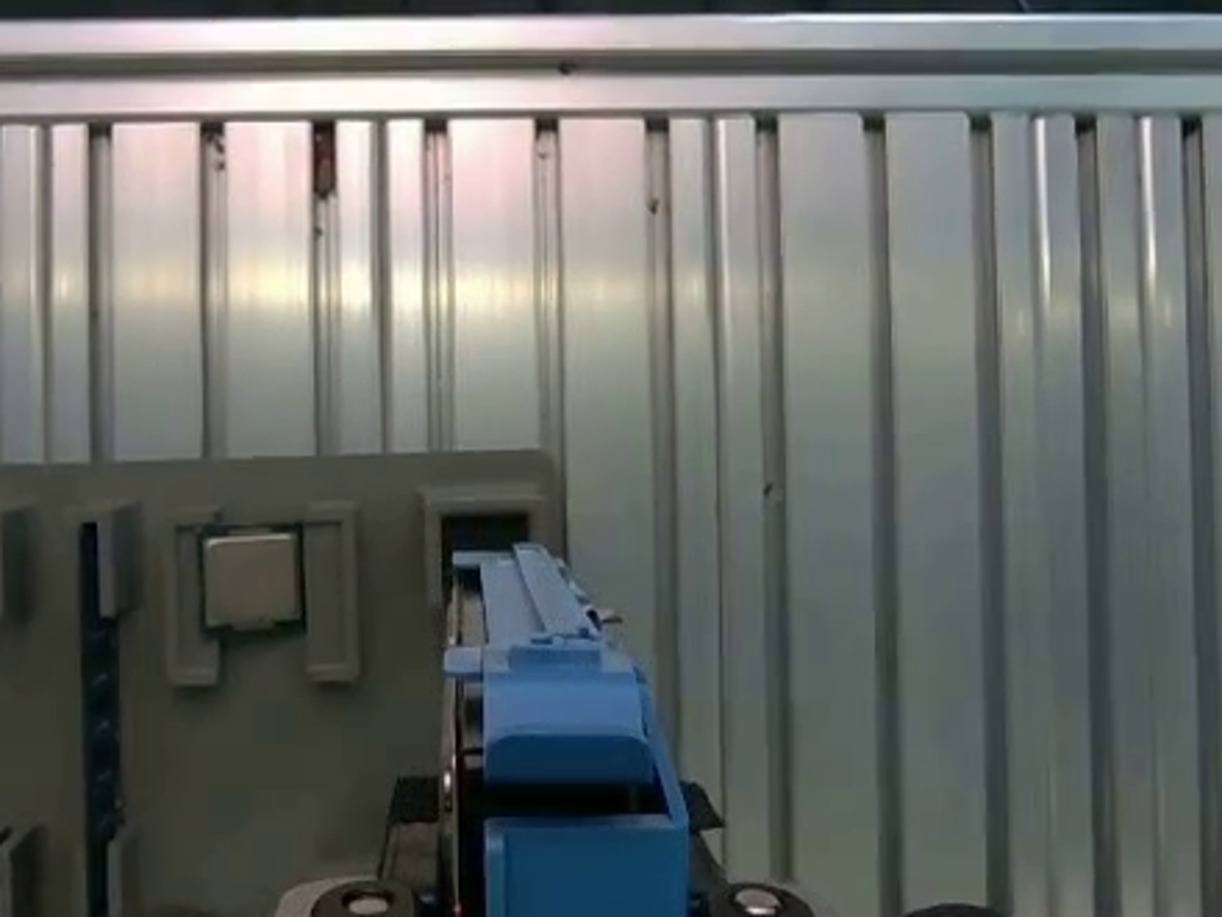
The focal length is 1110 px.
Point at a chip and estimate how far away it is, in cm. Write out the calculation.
Pixel: (248, 582)
Endpoints: (252, 529), (252, 629)
Size in the image = 629 − 529 = 100 px
True size ≈ 3.4 cm
Distance from the camera = focal length × true size / size in the image = 1110 × 3.4 / 100 = 37.7 cm
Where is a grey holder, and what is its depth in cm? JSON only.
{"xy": [256, 837], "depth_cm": 37.9}
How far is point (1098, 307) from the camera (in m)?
0.404
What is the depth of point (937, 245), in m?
0.400
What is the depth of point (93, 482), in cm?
38.1
